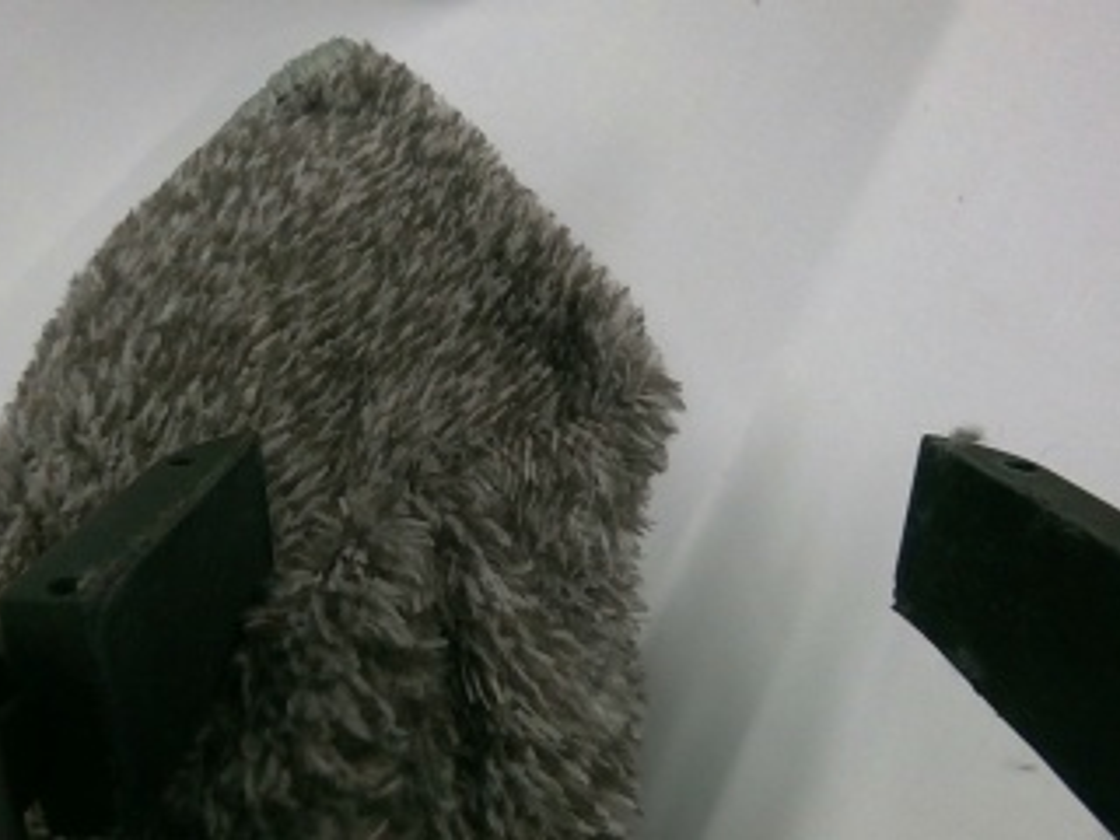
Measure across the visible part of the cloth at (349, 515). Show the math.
Actual span ≈ 10.8 cm
Edges: (80, 271), (635, 774)
Span in the image = √((635 − 80)² + (774 − 271)²) = 749 px
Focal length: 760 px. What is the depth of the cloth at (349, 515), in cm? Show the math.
Depth = focal length × actual span / span in the image = 760 × 10.8 / 749 = 11.0 cm
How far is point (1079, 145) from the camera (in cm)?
17.3
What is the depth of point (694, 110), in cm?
16.7
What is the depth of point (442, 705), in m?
0.087
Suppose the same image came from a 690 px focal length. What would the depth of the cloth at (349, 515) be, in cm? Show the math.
Depth = focal length × actual span / span in the image = 690 × 10.8 / 749 = 9.9 cm
